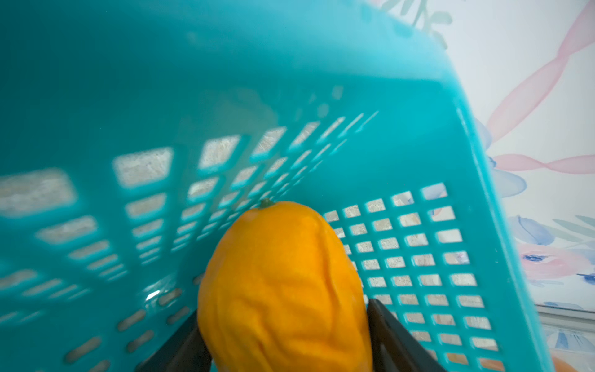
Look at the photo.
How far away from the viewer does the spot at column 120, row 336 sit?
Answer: 8.5 cm
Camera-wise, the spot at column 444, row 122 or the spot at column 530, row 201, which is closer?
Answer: the spot at column 444, row 122
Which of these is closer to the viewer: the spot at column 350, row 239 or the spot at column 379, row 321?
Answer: the spot at column 379, row 321
